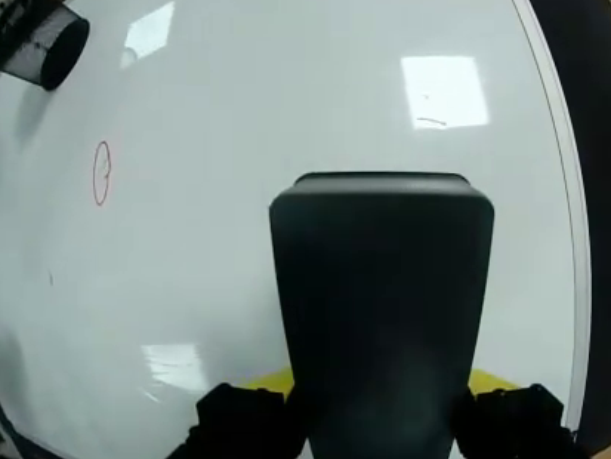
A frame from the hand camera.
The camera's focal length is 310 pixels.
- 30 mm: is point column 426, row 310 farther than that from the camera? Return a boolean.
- True
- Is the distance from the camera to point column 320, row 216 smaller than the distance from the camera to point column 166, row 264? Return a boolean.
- True
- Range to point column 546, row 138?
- 154 mm
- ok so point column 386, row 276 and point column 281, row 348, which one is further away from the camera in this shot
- Point column 281, row 348
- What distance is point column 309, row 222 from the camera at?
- 68 mm
